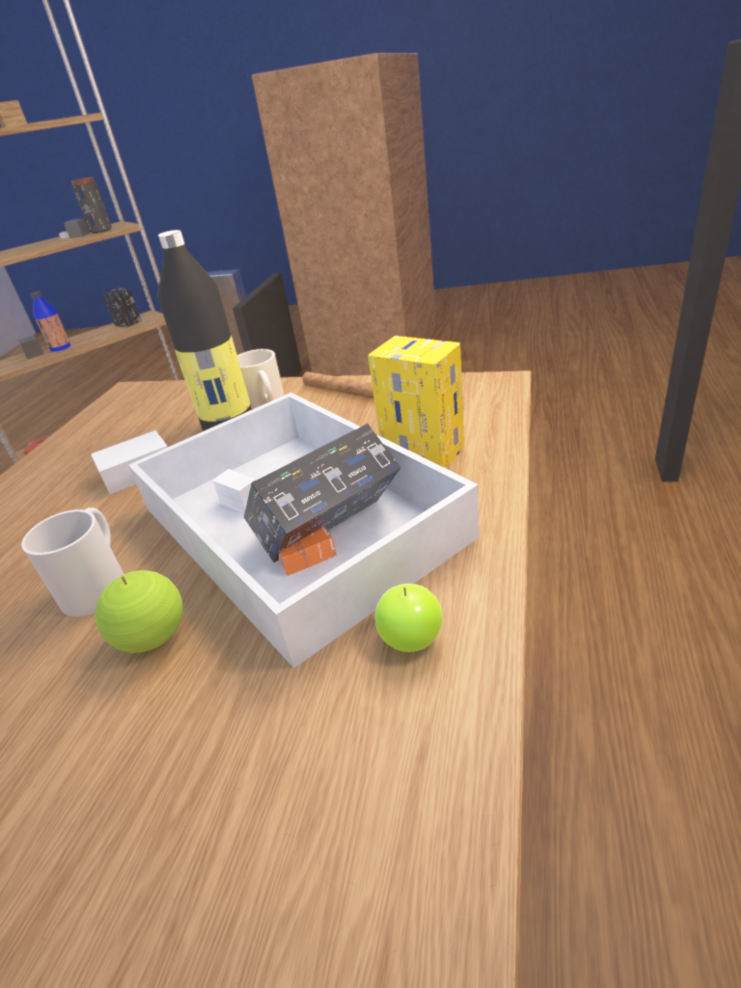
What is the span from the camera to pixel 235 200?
3.80 meters

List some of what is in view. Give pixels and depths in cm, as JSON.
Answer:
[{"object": "bottle", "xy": [201, 336], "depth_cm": 85.1}, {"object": "block", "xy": [233, 489], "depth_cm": 75.6}]

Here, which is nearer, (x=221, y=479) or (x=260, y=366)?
(x=221, y=479)

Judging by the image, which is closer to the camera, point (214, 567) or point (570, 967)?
point (214, 567)

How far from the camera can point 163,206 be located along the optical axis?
3857mm

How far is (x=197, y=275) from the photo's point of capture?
2.704 feet

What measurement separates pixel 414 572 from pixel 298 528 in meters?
0.13

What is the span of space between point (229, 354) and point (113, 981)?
2.423 feet

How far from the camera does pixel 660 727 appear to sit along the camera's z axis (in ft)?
4.19

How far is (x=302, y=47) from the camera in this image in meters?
3.31

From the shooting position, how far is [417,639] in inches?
20.70

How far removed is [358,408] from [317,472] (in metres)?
0.37

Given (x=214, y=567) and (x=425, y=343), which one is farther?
(x=425, y=343)

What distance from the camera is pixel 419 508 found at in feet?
2.40

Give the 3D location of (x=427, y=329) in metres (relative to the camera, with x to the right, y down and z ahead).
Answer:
(0.314, -0.901, 3.198)

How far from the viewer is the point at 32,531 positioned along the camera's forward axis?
64.5 centimetres

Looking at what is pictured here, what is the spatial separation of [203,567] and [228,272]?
8.708 feet

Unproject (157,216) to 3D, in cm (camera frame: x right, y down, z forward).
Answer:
(-141.9, -185.0, 389.5)
